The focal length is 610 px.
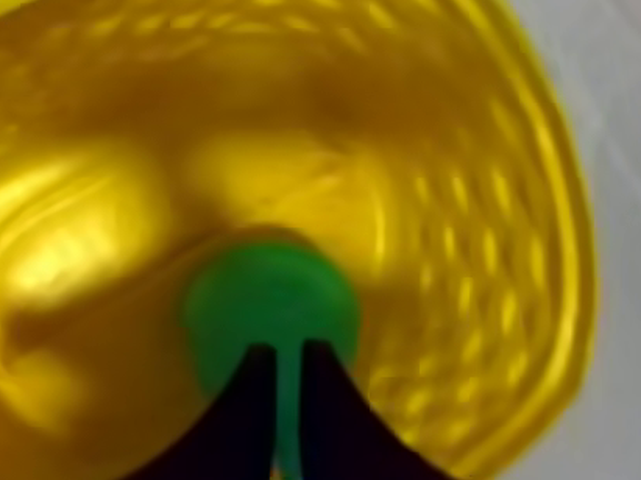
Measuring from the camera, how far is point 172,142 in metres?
0.217

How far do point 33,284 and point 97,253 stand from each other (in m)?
0.026

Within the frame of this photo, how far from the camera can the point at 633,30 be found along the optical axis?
1.018 ft

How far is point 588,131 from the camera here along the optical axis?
29.9 cm

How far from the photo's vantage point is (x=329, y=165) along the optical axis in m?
0.243

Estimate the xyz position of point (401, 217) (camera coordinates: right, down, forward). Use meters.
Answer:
(0.034, -0.009, 0.253)

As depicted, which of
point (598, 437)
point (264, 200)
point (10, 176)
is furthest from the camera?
point (598, 437)

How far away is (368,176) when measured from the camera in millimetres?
249

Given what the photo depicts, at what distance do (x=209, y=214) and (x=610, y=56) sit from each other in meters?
0.239

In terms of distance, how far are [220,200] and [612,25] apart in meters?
0.243

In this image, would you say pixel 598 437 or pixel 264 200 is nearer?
pixel 264 200

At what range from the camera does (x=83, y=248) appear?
203 millimetres

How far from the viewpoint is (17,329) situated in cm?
19.8

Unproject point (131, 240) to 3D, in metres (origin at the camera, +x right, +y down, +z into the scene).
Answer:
(-0.067, 0.000, 0.210)

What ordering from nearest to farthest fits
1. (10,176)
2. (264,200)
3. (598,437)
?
(10,176), (264,200), (598,437)

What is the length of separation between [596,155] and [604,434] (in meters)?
0.164

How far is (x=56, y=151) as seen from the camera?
0.203m

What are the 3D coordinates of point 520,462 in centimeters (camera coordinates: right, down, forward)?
(10.7, 12.0, 29.8)

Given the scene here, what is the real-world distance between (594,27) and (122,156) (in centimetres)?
25.6

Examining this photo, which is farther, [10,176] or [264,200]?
[264,200]

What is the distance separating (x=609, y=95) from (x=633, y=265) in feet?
0.323

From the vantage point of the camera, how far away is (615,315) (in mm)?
315

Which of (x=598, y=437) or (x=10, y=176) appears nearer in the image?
(x=10, y=176)
